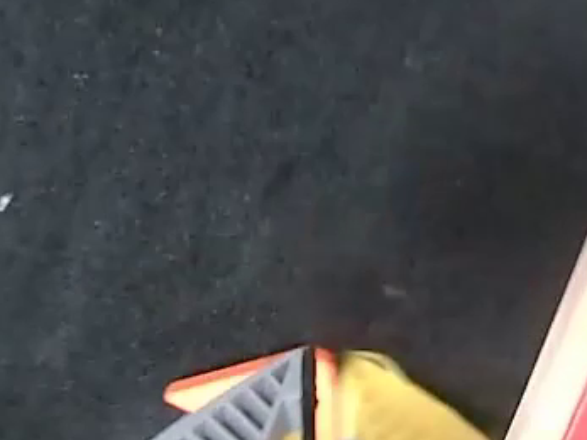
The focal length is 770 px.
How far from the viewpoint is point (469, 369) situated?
17.2cm

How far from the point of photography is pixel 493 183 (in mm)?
161

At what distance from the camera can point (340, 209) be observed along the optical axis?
0.16m

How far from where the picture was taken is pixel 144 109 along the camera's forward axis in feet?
0.52

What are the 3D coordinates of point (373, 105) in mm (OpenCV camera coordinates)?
(16, -23, 157)

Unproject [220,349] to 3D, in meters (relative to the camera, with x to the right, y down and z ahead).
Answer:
(-0.016, 0.029, 0.171)

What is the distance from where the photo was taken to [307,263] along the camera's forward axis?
16.6 centimetres

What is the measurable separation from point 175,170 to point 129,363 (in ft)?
0.15

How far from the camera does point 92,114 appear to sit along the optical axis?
159 millimetres

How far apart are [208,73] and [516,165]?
6.6 centimetres

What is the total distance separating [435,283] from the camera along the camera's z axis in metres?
0.17

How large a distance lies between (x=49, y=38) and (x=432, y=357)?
104 millimetres

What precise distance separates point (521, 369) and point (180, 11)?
0.350 feet

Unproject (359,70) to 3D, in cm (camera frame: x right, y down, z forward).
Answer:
(1.3, -3.0, 15.6)

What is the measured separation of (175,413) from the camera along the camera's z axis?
6.94 inches

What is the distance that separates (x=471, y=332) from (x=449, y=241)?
22mm

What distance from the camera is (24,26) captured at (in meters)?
0.16
